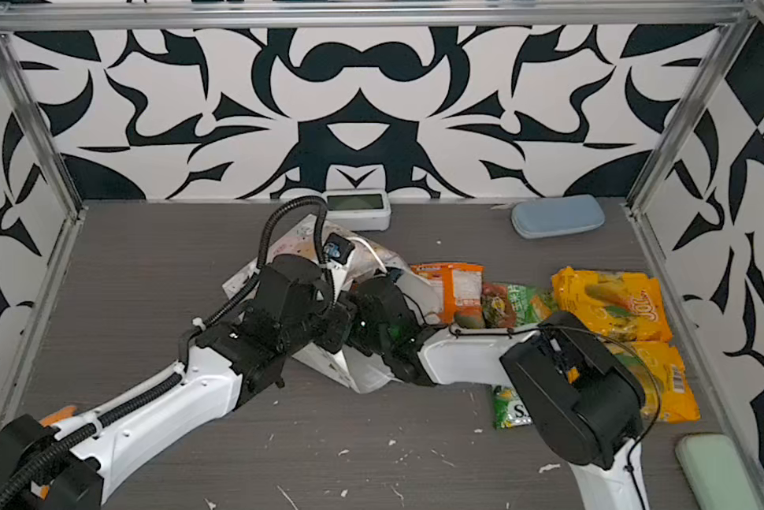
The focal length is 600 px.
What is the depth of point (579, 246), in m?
1.191
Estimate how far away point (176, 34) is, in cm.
100.0
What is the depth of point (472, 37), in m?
1.010
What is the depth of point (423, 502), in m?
0.858
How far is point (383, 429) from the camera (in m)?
0.925
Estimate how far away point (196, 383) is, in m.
0.558
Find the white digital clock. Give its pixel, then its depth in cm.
(367, 208), 125.3 cm
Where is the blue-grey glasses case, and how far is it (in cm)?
(532, 218), 117.5 cm
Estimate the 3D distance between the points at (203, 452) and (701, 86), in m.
1.038
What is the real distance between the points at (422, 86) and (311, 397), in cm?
58.1
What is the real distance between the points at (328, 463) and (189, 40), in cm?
72.2
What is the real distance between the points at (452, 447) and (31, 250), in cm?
84.4
